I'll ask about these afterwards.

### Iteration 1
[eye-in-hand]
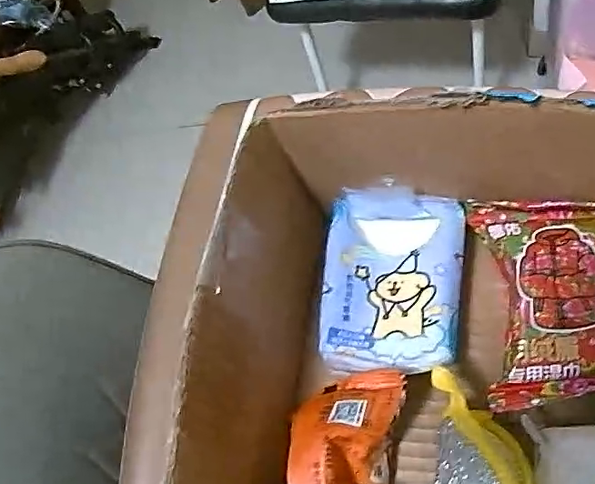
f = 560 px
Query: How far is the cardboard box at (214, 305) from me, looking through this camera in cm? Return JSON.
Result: {"answer_cm": 24.6}

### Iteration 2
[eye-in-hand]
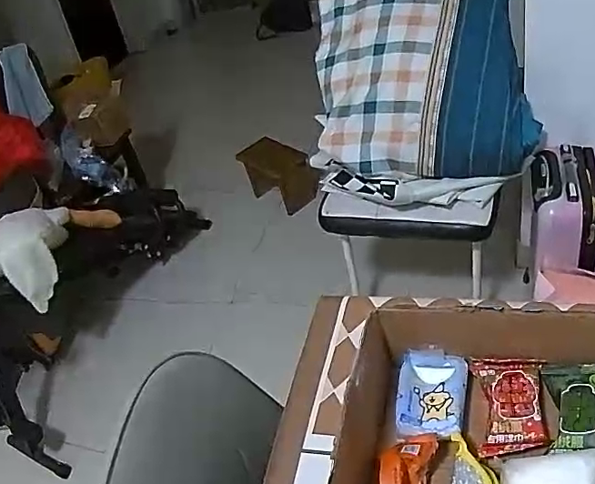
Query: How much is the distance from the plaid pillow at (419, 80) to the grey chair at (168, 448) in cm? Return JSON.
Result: {"answer_cm": 97.1}
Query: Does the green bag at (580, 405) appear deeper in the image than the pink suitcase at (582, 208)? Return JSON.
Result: {"answer": false}
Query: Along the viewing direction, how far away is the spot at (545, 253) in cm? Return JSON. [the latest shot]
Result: {"answer_cm": 115.2}
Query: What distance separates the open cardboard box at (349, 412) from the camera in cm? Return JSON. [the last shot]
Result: {"answer_cm": 50.0}
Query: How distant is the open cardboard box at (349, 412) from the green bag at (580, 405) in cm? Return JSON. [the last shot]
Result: {"answer_cm": 22.8}
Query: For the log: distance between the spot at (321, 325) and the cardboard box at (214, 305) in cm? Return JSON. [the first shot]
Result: {"answer_cm": 6.4}
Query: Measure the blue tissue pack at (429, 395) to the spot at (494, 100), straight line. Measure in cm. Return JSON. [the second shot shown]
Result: {"answer_cm": 84.2}
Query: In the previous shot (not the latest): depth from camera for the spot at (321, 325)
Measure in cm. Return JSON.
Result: {"answer_cm": 28.5}
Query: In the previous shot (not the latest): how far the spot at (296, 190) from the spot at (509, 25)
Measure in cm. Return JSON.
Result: {"answer_cm": 117.7}
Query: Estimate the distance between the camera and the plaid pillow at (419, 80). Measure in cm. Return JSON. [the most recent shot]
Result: {"answer_cm": 122.1}
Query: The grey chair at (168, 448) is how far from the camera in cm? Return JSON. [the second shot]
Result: {"answer_cm": 55.0}
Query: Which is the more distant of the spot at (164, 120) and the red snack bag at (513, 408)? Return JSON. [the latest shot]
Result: {"answer": "spot at (164, 120)"}
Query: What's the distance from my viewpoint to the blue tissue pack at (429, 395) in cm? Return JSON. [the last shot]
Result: {"answer_cm": 55.8}
